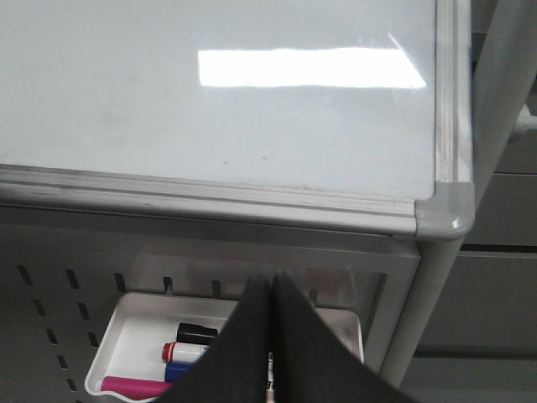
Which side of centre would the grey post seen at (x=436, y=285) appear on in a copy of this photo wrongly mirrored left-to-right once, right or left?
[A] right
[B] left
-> [B]
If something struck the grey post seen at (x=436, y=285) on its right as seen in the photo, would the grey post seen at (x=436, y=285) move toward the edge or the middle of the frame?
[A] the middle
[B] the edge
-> [A]
